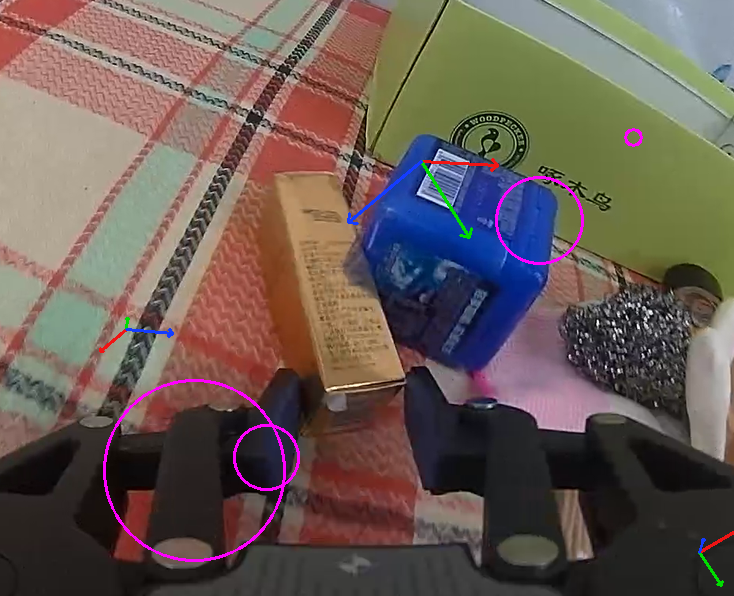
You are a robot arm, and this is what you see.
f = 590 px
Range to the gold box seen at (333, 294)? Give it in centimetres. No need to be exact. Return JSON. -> {"estimate_cm": 16}
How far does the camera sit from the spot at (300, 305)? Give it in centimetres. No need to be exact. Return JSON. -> {"estimate_cm": 16}
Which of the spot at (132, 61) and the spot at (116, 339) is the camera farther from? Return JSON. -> {"estimate": "spot at (132, 61)"}
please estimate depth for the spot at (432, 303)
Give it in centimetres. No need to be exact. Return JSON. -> {"estimate_cm": 18}
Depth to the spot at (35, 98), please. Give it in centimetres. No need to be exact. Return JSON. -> {"estimate_cm": 20}
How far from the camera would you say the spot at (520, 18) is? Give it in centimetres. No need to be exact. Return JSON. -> {"estimate_cm": 35}
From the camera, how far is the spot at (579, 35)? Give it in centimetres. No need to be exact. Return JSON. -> {"estimate_cm": 35}
